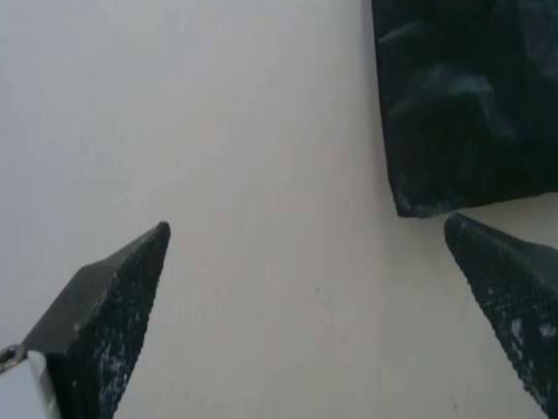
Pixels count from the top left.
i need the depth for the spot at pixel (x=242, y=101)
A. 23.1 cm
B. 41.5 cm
B
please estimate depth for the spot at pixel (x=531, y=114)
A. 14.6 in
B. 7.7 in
A
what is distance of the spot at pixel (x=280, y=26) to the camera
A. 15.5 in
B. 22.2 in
A
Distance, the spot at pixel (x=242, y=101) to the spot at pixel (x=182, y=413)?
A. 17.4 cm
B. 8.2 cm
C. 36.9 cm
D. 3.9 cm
C
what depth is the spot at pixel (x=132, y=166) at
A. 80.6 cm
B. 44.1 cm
B
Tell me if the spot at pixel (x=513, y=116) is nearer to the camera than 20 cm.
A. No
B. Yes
A
